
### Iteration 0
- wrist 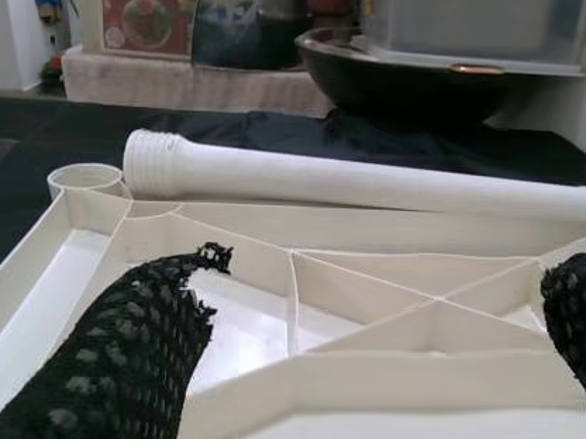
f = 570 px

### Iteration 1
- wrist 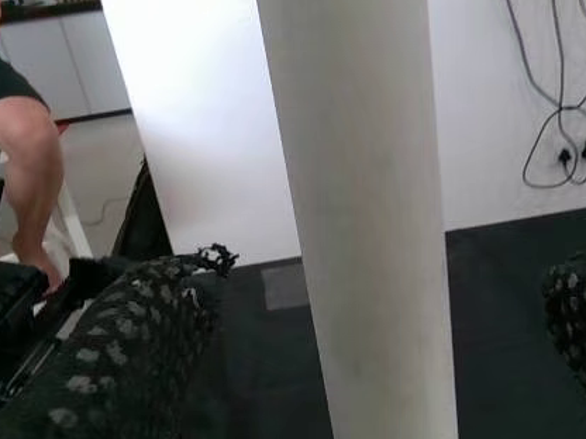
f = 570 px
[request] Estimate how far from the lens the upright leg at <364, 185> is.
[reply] 12.5 cm.
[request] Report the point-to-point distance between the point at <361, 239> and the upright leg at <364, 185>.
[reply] 1.3 cm.
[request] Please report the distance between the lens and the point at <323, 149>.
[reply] 12.5 cm.
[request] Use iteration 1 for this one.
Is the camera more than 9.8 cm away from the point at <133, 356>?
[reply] No.
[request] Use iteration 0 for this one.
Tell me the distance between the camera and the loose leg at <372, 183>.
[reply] 43.8 cm.
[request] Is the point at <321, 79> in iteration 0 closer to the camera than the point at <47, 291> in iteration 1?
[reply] No.
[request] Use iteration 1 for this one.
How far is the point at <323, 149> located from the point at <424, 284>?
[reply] 4.3 cm.
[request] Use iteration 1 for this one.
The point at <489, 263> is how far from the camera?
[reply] 44.1 cm.
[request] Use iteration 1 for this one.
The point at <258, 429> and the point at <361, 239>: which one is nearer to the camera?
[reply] The point at <361, 239>.
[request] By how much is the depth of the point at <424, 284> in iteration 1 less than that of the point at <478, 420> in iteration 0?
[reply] 11.1 cm.
